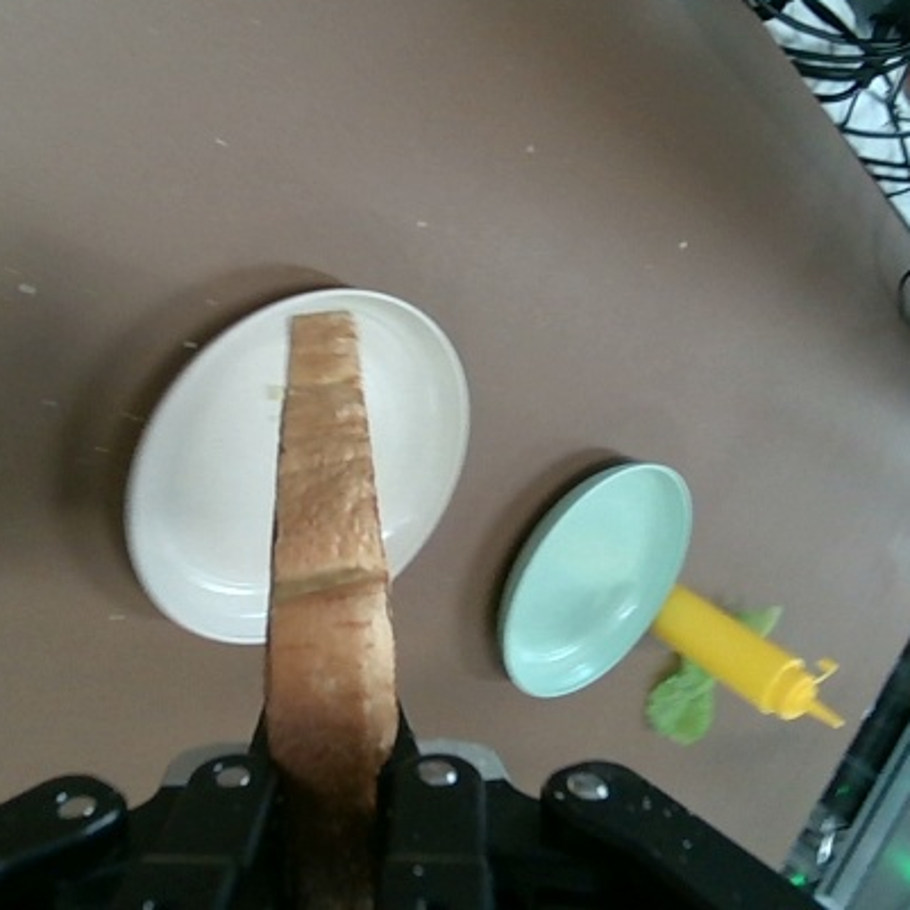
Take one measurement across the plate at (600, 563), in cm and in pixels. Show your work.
True size ≈ 19.6 cm
Edge pixels: (521, 689), (661, 466)
Apparent size = √((661 − 521)² + (689 − 466)²) = 263 px
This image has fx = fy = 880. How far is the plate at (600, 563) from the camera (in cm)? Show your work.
Distance from the camera = focal length × true size ÷ apparent size = 880 × 19.6 ÷ 263 = 65.6 cm
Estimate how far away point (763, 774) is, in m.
1.144
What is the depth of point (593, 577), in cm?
68.9
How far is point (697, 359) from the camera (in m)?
0.678
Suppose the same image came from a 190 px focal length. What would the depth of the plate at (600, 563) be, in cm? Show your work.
Distance from the camera = focal length × true size ÷ apparent size = 190 × 19.6 ÷ 263 = 14.2 cm
